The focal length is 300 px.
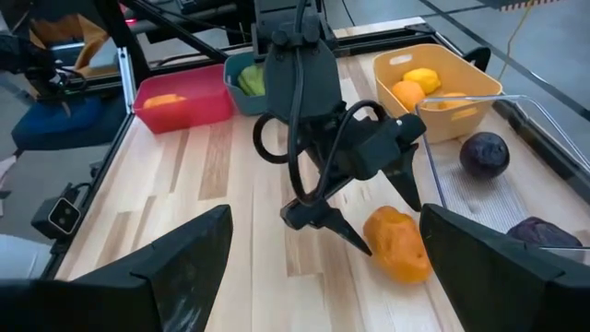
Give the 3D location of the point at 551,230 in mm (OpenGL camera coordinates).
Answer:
(258, -62, -304)

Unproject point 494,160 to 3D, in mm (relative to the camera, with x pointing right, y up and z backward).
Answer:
(262, 12, -401)

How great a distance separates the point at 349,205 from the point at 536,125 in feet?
1.084

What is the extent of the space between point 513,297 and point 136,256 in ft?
0.279

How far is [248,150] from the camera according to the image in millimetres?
544

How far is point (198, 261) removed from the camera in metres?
0.078

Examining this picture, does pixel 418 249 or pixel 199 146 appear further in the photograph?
pixel 199 146

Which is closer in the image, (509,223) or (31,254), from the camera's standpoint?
(509,223)

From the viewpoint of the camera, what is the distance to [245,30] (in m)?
0.971

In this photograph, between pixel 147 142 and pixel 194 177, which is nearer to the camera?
pixel 194 177

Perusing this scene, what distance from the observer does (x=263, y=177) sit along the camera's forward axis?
0.492m

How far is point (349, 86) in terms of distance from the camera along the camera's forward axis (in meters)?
0.656

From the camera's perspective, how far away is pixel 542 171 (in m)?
0.434

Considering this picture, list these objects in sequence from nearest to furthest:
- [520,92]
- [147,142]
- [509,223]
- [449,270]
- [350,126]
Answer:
1. [449,270]
2. [350,126]
3. [509,223]
4. [147,142]
5. [520,92]

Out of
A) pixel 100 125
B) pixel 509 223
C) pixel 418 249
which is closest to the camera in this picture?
pixel 418 249

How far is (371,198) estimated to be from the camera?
1.435 feet

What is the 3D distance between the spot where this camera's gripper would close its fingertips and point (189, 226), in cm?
4.8

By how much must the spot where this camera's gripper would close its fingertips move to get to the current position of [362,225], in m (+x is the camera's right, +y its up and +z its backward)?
(0.076, -0.057, -0.298)

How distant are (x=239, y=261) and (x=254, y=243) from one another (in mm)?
32

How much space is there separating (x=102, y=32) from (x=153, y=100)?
1.043 m

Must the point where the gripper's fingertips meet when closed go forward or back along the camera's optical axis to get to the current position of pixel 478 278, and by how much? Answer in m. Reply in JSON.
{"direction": "back", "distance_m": 0.032}

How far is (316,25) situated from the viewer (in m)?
0.249

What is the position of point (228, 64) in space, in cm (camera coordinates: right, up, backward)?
(-14.9, 22.1, -62.9)

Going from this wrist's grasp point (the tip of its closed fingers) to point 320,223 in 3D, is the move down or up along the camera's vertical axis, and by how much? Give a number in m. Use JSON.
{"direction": "down", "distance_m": 0.035}

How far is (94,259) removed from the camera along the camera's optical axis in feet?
1.370

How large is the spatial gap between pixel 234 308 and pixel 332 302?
114 millimetres

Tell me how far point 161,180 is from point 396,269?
40.2cm
